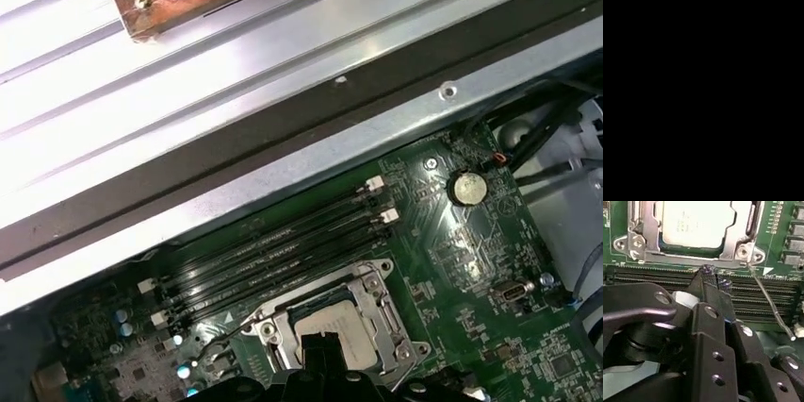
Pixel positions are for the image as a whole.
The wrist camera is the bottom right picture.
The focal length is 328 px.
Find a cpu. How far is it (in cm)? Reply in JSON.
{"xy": [697, 208], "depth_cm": 19.8}
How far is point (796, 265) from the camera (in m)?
0.228
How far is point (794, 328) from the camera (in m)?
0.241
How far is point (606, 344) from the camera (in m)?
0.099
